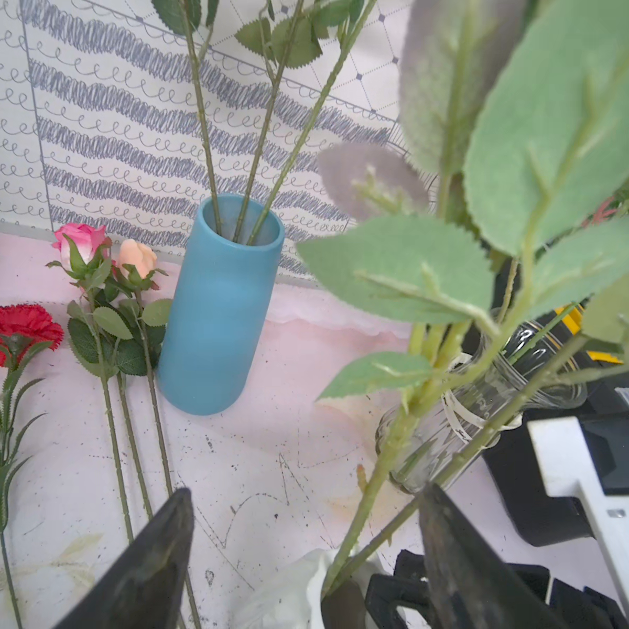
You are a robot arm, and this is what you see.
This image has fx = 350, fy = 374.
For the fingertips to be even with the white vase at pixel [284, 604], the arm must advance 0.03 m.
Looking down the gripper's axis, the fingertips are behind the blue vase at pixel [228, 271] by 0.19 m.
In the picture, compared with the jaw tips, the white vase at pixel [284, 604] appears lower.
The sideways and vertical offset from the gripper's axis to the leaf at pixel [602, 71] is 0.04 m to the right and 0.09 m up.
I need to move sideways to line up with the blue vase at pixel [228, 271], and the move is 0.06 m to the left.
